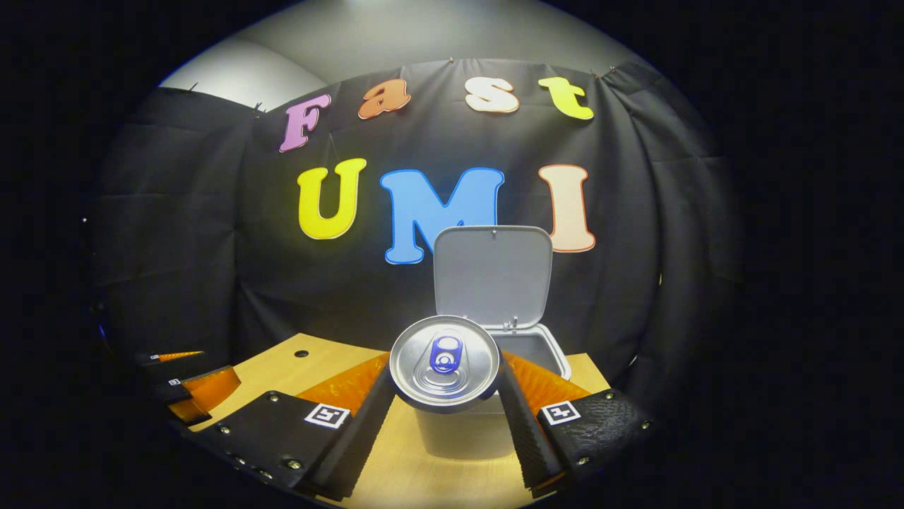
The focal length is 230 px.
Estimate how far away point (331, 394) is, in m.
0.077
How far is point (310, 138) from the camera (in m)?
0.639
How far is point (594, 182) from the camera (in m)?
0.543
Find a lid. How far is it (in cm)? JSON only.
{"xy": [491, 259], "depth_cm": 35.4}
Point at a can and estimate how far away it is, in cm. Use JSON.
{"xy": [443, 355], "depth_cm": 11.5}
